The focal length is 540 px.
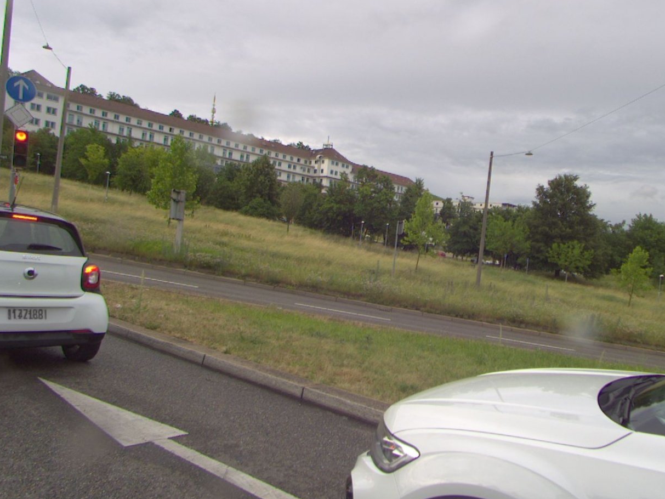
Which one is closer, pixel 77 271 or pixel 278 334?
pixel 77 271

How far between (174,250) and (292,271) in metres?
4.73

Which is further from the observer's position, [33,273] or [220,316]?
[220,316]

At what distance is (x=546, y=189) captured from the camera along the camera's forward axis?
248ft

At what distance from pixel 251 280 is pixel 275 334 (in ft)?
40.5

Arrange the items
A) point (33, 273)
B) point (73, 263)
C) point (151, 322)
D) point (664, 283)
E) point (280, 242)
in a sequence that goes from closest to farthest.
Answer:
point (33, 273) < point (73, 263) < point (151, 322) < point (280, 242) < point (664, 283)

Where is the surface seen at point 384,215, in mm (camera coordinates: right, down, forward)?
(7713, -4878, 79456)

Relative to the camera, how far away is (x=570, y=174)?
73.5 metres

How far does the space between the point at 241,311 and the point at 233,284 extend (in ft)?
27.5

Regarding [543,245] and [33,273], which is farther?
[543,245]

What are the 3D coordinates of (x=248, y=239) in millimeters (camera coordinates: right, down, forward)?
(-7377, -868, 50102)

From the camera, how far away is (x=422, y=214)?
4558cm

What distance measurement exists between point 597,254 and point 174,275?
64536mm

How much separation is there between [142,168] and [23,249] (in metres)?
77.8

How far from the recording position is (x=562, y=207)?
71210 millimetres

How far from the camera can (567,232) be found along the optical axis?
6970 cm

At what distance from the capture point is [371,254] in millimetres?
56465

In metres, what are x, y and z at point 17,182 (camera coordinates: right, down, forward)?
(-34.99, -7.22, 66.13)

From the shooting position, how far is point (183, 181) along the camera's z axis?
1786 inches

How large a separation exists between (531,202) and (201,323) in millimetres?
72916

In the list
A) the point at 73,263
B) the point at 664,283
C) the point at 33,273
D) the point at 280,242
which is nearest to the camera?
the point at 33,273

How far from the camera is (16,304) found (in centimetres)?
530

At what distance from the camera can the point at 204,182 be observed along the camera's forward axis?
6268 cm
